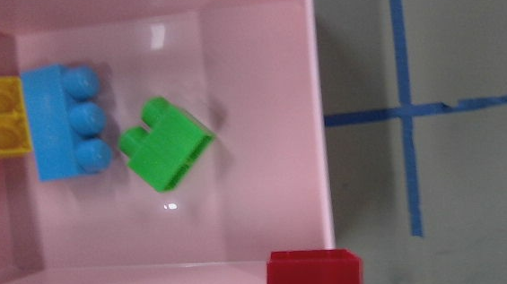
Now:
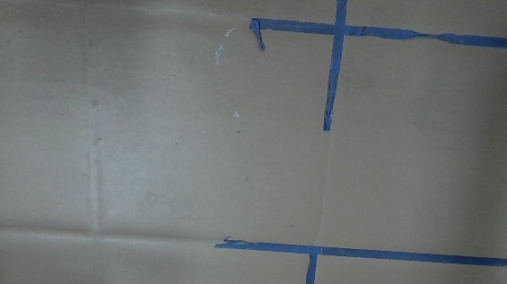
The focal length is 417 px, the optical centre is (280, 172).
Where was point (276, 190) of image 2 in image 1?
out of view
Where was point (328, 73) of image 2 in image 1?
out of view
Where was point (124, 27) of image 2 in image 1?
out of view
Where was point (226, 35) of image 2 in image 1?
out of view
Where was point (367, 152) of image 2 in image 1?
out of view
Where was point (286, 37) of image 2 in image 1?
out of view
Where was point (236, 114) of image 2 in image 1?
out of view
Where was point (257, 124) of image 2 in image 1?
out of view
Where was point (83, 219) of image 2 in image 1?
out of view
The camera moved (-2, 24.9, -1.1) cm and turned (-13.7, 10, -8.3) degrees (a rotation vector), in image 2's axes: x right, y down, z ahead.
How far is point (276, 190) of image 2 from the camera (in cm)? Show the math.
Same point in image 1: out of view, so can't triangulate
Depth by eye ≈ 46.0 cm
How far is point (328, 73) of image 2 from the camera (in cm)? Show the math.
Same point in image 1: out of view, so can't triangulate
Depth by eye ≈ 42.7 cm
